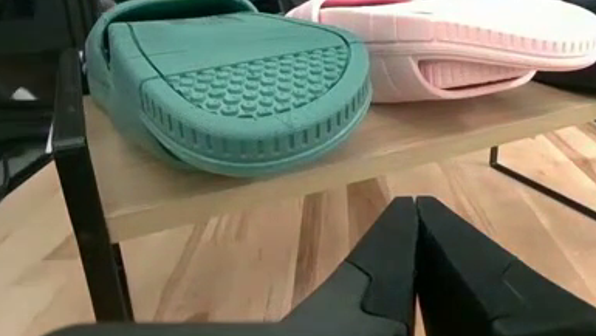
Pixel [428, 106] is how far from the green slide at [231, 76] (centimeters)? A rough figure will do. Around 15 centimeters.
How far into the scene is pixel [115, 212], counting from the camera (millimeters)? About 206 millimeters from the camera.
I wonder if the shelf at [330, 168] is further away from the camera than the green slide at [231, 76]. yes
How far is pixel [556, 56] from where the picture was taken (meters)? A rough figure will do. That's 0.24 meters.
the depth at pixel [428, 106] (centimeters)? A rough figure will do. Roughly 30 centimeters from the viewpoint.
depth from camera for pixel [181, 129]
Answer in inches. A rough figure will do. Depth: 7 inches.
